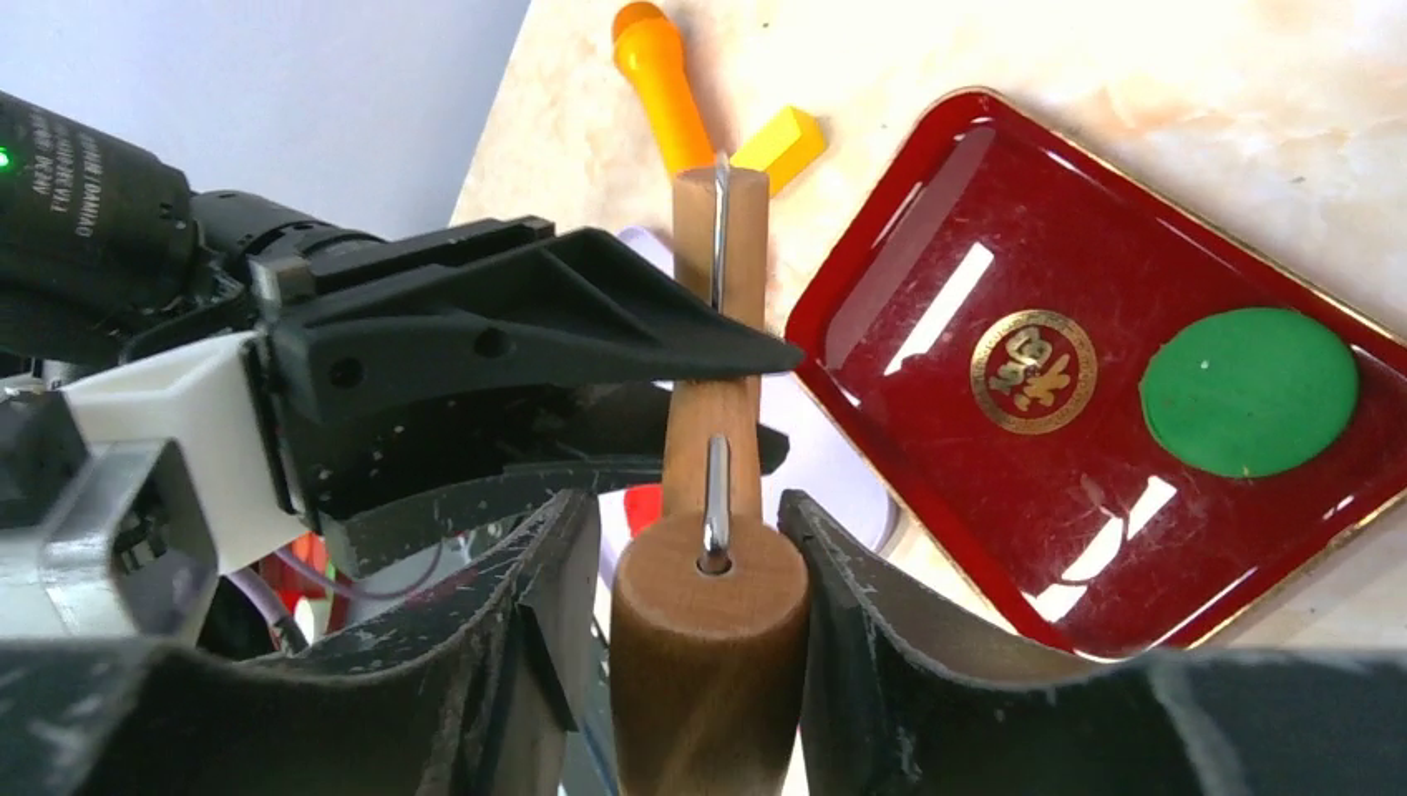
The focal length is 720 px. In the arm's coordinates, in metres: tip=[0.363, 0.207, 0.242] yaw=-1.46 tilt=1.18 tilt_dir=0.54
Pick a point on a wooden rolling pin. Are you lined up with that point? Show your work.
Wooden rolling pin: at (710, 606)
Going straight down, the gripper lands at: (1064, 499)
Offset right in the picture ≈ 0.036 m (measured parallel to the ground, though from here the point appears left of the landing spot)
Offset up in the picture ≈ -0.014 m
Picture right, in the arm's axes = (cos(yaw), sin(yaw)) = (cos(-1.46), sin(-1.46)) = (0.111, -0.994)
Picture up, in the arm's axes = (-sin(yaw), cos(yaw)) = (0.994, 0.111)
Move = offset right * picture right + offset up * picture up = 0.036 * (0.111, -0.994) + (-0.014) * (0.994, 0.111) = (-0.010, -0.037) m
Target = tip + move = (0.363, 0.207) + (-0.010, -0.037) = (0.353, 0.170) m
Distance to move = sqrt((-0.010)^2 + (-0.037)^2) = 0.038 m
Lined up (within 0.02 m)? 0.038 >= 0.02, so no
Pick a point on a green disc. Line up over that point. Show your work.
Green disc: at (1248, 390)
Going straight down, the gripper lands at: (1064, 499)
Offset right in the picture ≈ 0.069 m
Offset up in the picture ≈ 0.039 m
Picture right, in the arm's axes = (cos(yaw), sin(yaw)) = (cos(-1.46), sin(-1.46)) = (0.111, -0.994)
Picture up, in the arm's axes = (-sin(yaw), cos(yaw)) = (0.994, 0.111)
Move = offset right * picture right + offset up * picture up = 0.069 * (0.111, -0.994) + 0.039 * (0.994, 0.111) = (0.046, -0.064) m
Target = tip + move = (0.363, 0.207) + (0.046, -0.064) = (0.409, 0.143) m
Distance to move = sqrt(0.046^2 + (-0.064)^2) = 0.079 m
Lined up to begin with (within 0.02 m)? 0.079 >= 0.02, so no
